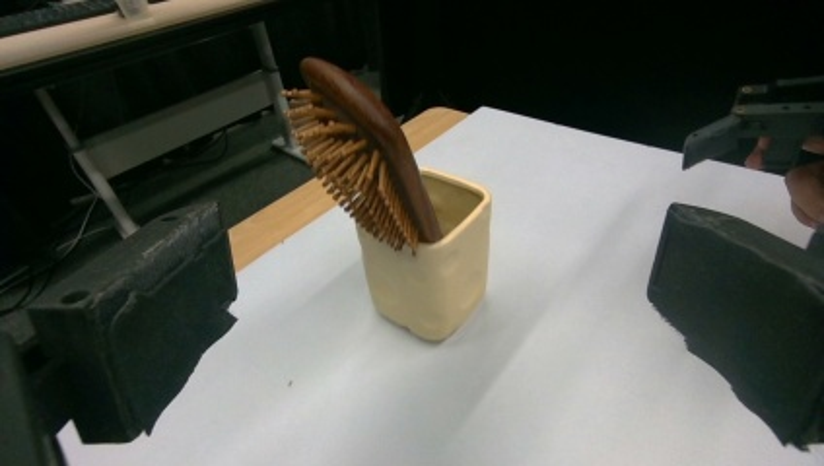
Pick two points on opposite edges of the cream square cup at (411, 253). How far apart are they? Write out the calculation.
True span ≈ 9.9 cm
Opposite edges: (363, 251), (489, 258)
Apparent span = √((489 − 363)² + (258 − 251)²) = 126 px
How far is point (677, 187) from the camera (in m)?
0.478
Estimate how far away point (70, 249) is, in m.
1.544
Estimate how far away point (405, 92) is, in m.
1.580
